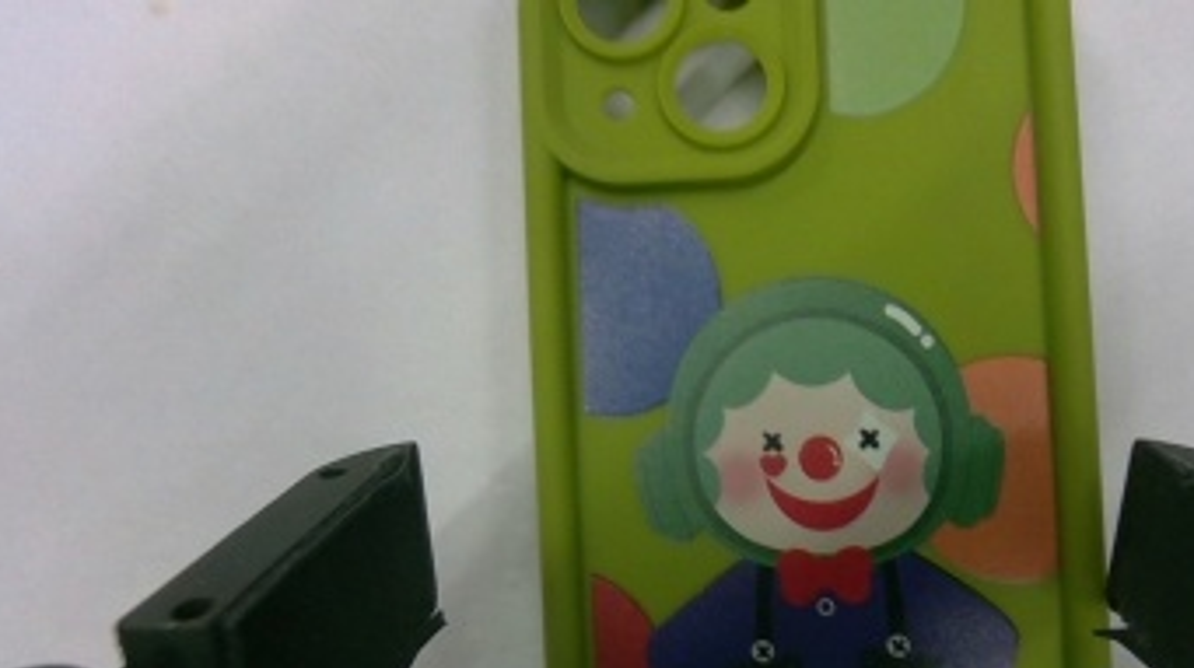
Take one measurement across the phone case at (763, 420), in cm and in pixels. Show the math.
Physical size ≈ 7.7 cm
Edge pixels: (536, 430), (1093, 406)
Size in the image = √((1093 − 536)² + (430 − 406)²) = 558 px
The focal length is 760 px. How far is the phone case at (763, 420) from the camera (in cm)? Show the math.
Depth = focal length × physical size ÷ size in the image = 760 × 7.7 ÷ 558 = 10.5 cm
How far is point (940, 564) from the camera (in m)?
0.105
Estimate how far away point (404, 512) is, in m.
0.083
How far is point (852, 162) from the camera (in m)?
0.107
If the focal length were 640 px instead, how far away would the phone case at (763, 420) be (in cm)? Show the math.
Depth = focal length × physical size ÷ size in the image = 640 × 7.7 ÷ 558 = 8.8 cm
